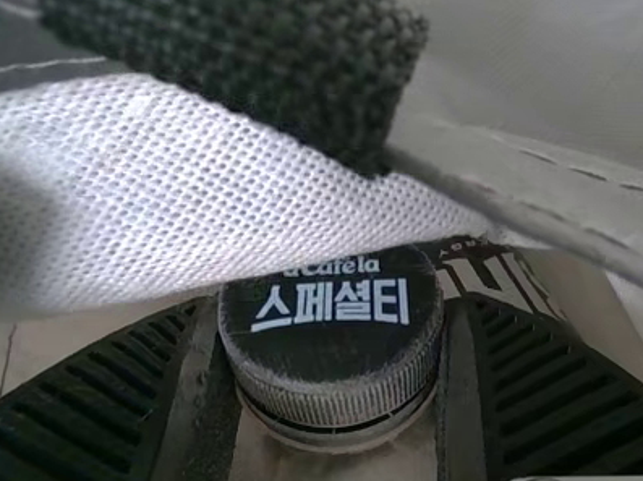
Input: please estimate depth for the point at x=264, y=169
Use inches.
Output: 3.3 in
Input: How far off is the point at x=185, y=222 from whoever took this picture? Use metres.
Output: 0.087 m
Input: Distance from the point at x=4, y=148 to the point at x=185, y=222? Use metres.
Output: 0.023 m
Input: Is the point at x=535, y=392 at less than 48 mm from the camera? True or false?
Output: false
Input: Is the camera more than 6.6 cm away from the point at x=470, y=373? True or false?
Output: true
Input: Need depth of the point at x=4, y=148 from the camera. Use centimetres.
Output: 8.0 cm
